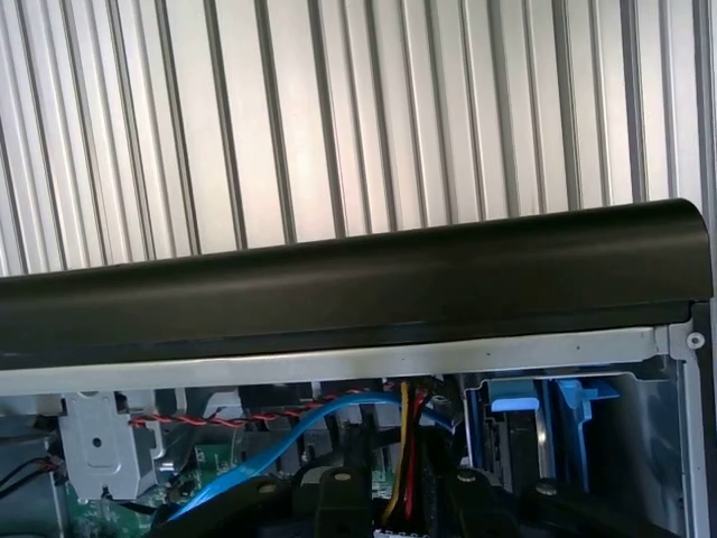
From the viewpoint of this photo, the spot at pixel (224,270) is 16.3 centimeters away.
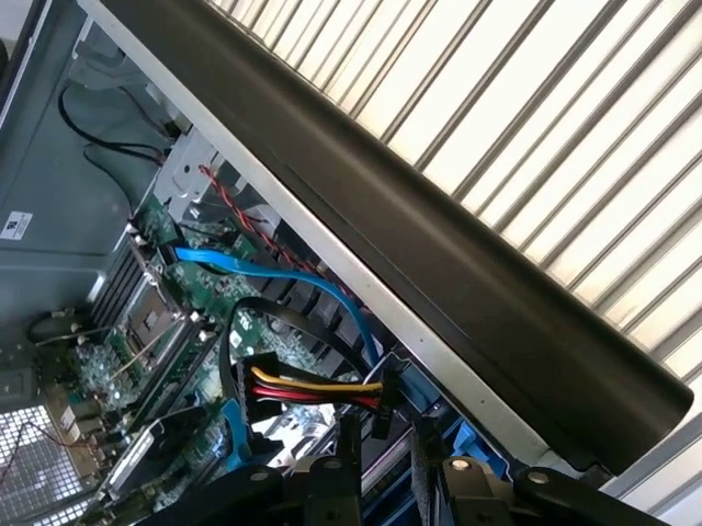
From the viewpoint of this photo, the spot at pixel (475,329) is 14.1 centimeters away.
